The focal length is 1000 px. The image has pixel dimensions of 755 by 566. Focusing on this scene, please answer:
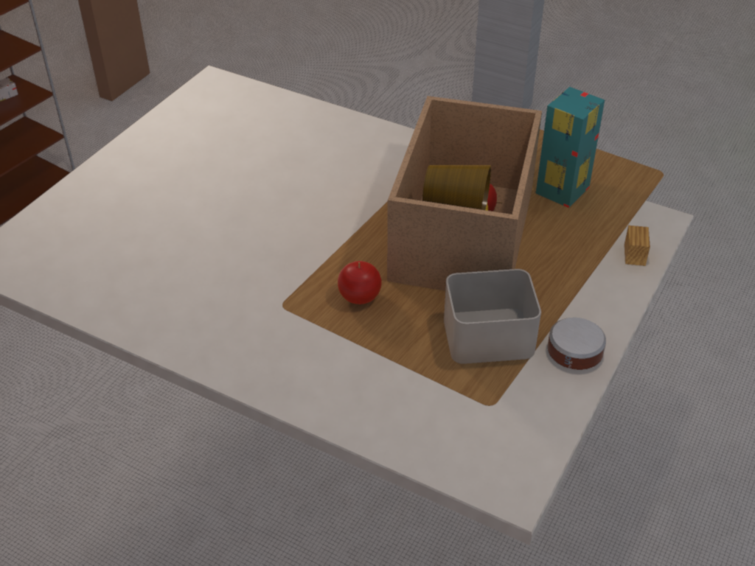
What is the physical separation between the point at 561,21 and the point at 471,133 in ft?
7.568

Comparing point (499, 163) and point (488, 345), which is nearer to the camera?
point (488, 345)

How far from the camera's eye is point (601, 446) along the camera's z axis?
237.7cm

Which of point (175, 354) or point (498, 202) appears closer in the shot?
point (175, 354)

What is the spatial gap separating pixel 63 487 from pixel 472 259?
48.77 inches

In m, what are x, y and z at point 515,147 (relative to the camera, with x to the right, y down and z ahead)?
(0.243, -0.239, 1.760)

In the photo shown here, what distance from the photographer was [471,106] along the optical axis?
1726 millimetres

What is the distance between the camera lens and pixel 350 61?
3.659 meters

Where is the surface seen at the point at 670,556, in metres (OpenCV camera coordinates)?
(0.632, 0.590, 2.160)

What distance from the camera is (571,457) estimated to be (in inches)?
54.68

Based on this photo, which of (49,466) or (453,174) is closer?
(453,174)

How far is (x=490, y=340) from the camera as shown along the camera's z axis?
1.486 m

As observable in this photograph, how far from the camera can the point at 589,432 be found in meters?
2.406

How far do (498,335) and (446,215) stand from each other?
0.200 meters

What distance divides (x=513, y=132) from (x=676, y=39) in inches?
90.96

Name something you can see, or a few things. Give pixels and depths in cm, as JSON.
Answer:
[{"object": "box", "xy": [569, 146], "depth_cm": 170.8}, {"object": "cup", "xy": [458, 185], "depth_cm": 157.0}]

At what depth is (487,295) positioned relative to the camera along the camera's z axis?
5.154ft

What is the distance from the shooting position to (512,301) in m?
1.586
